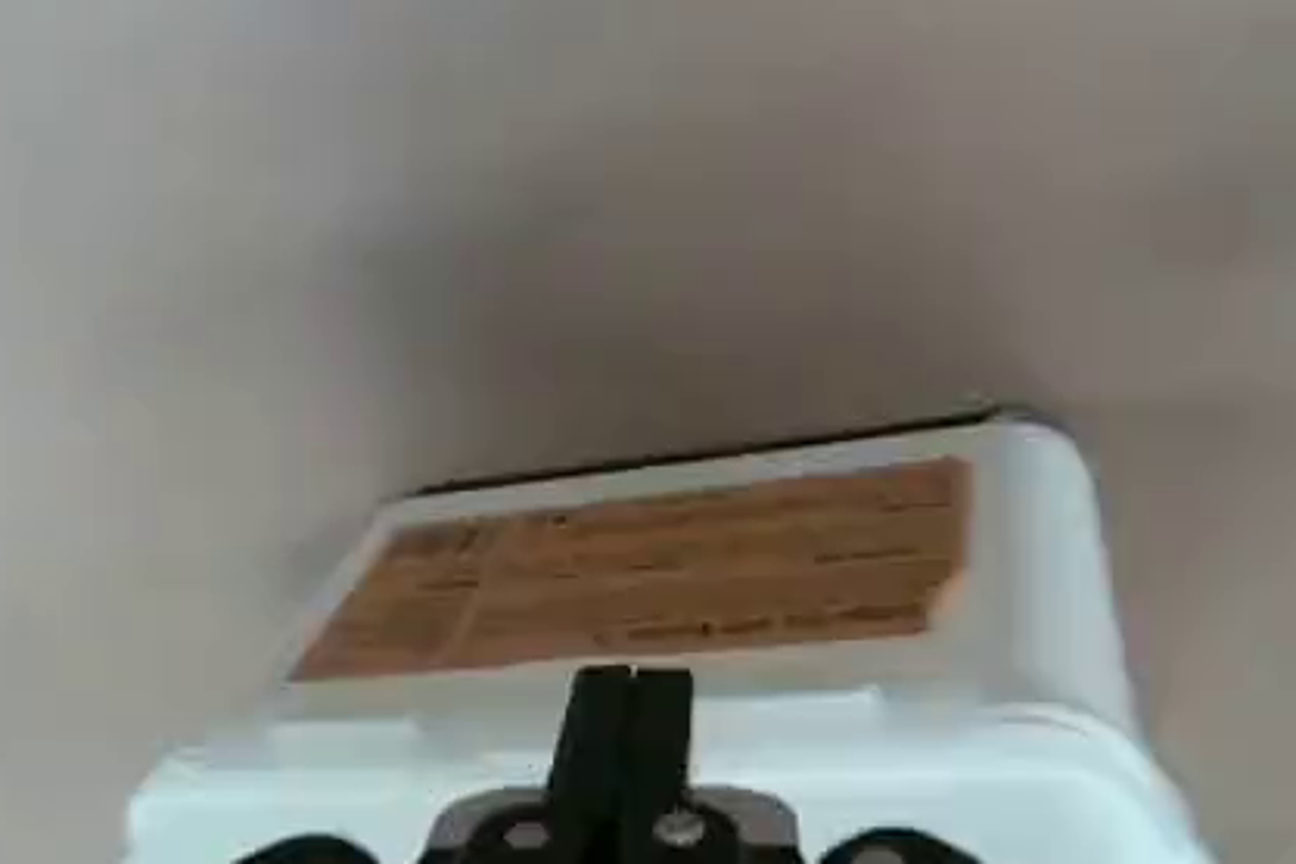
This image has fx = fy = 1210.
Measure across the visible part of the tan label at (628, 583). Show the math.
True size ≈ 15.1 cm
Edges: (330, 620), (962, 542)
Size in pixels = √((962 - 330)² + (620 - 542)²) = 637 px
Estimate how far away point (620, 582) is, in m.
0.272
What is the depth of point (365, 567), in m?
0.314
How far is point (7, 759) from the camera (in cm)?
47.1
